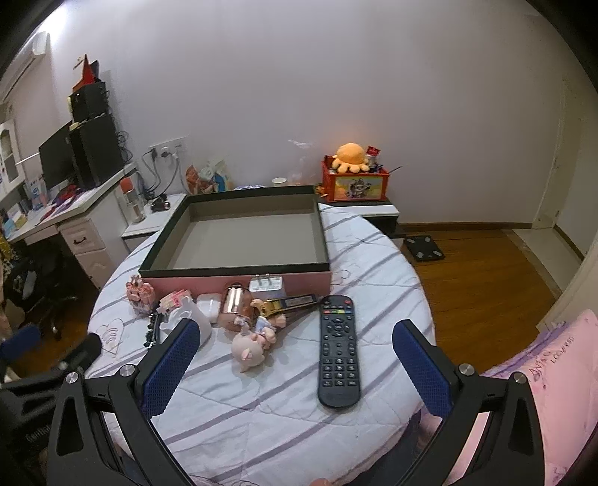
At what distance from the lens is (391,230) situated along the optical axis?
3.785 ft

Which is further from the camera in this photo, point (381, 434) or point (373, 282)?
point (373, 282)

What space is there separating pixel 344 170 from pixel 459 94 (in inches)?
41.03

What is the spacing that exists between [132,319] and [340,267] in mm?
342

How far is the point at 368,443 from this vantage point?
0.16 metres

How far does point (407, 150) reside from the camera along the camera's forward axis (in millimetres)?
1197

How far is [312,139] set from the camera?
1.15m

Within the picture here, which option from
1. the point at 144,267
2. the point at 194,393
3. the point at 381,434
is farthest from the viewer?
the point at 144,267

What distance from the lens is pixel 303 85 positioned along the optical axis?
949 mm

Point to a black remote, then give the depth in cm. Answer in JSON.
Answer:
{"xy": [339, 350], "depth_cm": 23.9}

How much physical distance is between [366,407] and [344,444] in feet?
0.15

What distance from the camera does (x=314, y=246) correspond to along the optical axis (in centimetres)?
39.7

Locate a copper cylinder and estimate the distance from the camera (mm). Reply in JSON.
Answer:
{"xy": [233, 301], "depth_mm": 274}

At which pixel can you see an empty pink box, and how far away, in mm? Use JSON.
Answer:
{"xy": [307, 282], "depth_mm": 300}

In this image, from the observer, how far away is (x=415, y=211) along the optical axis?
1.50m

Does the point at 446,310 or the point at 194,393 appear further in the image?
the point at 446,310

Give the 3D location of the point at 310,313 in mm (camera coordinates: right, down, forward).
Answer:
(21, 74, 296)

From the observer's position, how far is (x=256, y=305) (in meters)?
0.27

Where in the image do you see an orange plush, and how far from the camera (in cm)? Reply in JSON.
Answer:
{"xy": [351, 156], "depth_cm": 104.2}

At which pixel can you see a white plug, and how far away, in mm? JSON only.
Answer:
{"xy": [266, 284], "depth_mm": 281}

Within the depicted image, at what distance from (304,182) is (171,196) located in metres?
0.82

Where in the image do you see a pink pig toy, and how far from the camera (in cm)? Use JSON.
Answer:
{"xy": [249, 346], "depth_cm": 22.7}

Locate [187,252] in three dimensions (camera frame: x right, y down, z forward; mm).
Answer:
(-200, -8, 400)
